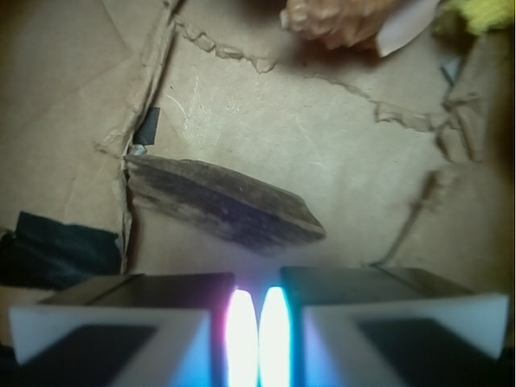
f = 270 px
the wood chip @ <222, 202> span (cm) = 7.4
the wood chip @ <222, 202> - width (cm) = 2.5
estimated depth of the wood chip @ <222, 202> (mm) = 93
